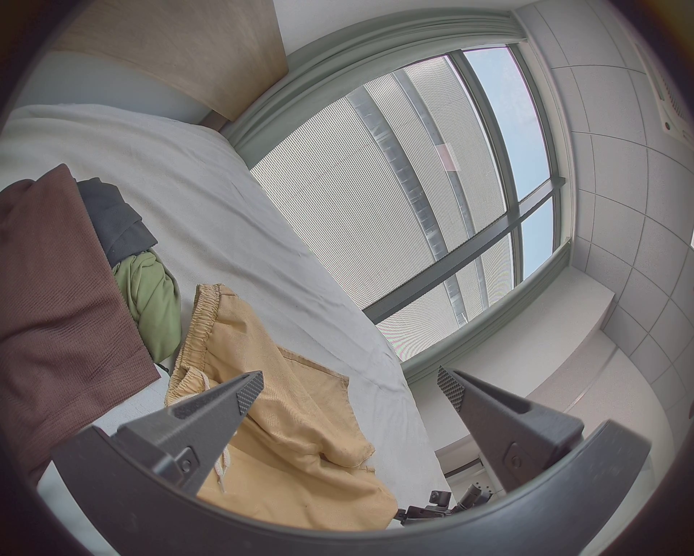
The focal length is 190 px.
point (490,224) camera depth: 1389 millimeters
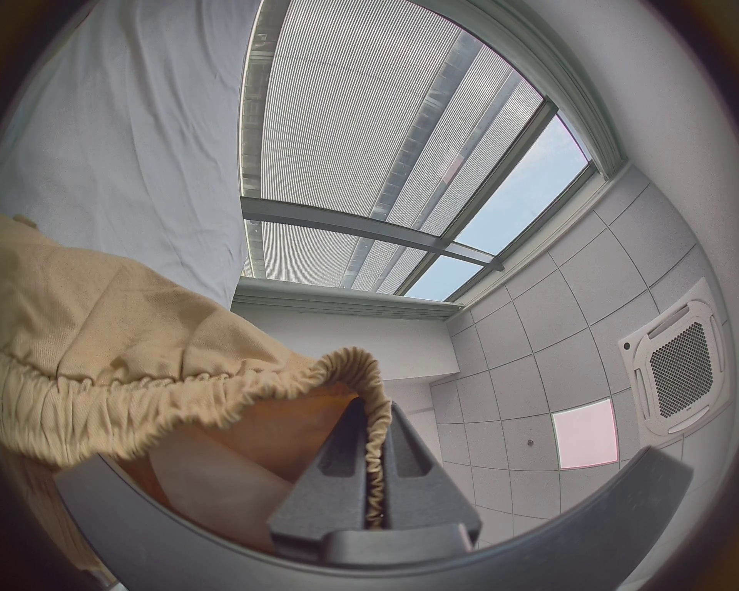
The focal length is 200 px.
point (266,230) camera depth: 1340 millimeters
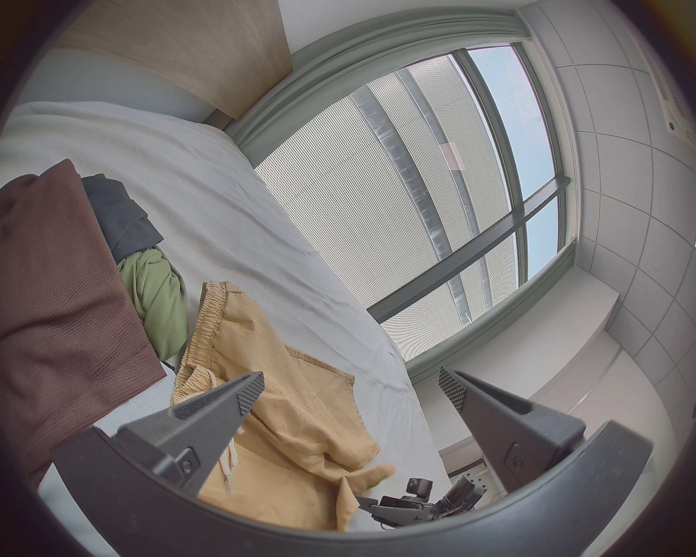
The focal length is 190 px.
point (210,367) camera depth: 170 millimeters
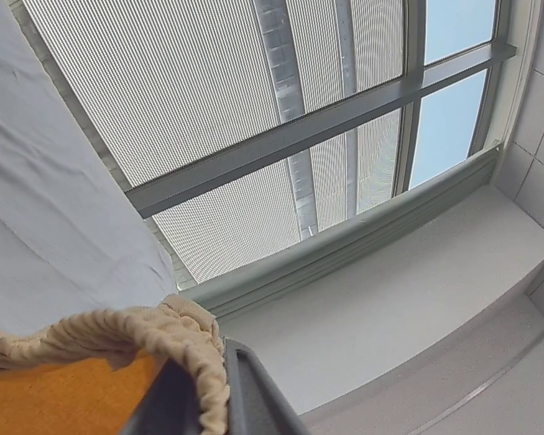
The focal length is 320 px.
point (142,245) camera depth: 1226 millimeters
